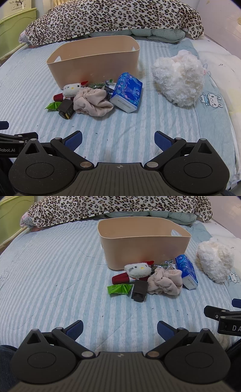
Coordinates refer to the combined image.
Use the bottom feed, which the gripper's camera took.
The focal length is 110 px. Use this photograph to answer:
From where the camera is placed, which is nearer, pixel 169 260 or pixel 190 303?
pixel 190 303

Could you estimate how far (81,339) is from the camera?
0.708 feet

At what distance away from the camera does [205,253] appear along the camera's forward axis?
27.7cm

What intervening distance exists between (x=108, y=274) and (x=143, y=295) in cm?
13.0

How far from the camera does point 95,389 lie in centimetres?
3.5

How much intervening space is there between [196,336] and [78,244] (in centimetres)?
49.4

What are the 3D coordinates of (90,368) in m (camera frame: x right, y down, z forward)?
(-0.016, 0.038, 0.047)

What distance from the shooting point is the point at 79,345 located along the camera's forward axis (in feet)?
0.23

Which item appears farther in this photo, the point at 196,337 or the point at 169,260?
the point at 169,260

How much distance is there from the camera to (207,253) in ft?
0.90

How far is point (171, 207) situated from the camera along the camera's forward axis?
1.687 ft

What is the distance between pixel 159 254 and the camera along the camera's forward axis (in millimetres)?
303

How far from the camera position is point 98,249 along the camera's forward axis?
0.40 meters

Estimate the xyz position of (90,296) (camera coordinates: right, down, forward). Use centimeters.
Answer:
(-7.6, 0.5, 27.9)

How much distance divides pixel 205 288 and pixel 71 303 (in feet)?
1.33

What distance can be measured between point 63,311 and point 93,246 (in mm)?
290

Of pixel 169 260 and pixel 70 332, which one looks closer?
pixel 70 332

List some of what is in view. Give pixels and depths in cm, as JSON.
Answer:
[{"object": "beige bin", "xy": [143, 241], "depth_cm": 25.4}, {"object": "crumpled beige cloth", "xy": [164, 281], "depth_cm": 23.8}, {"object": "green wrapper", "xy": [119, 289], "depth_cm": 26.9}, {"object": "dark small box", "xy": [139, 292], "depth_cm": 25.2}, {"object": "red tube", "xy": [120, 278], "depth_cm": 29.4}, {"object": "Hello Kitty plush", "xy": [137, 269], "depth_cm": 27.6}]
